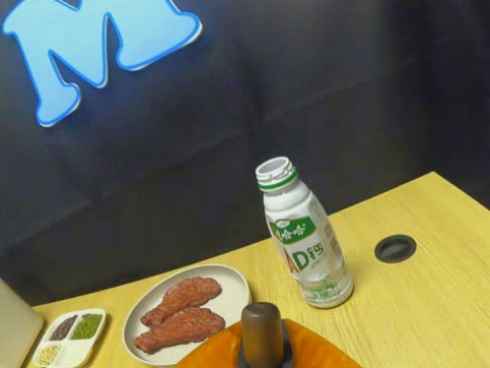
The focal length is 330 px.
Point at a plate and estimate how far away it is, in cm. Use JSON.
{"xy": [153, 299], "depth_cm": 47.3}
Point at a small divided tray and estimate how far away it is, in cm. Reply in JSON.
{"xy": [71, 339], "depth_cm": 43.2}
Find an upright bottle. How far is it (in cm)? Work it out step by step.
Position in the image: (305, 236)
Edge pixels: (276, 245), (328, 220)
Span in pixels = √((328 - 276)² + (245 - 220)²) = 58 px
Physical span ≈ 5.7 cm
Distance from the camera = focal length · physical span / span in pixels = 330 · 5.7 / 58 = 32.4 cm
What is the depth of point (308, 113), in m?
0.518
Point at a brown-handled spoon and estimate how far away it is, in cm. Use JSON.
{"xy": [262, 342], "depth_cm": 10.0}
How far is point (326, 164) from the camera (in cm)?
55.4
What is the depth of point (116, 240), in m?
0.571
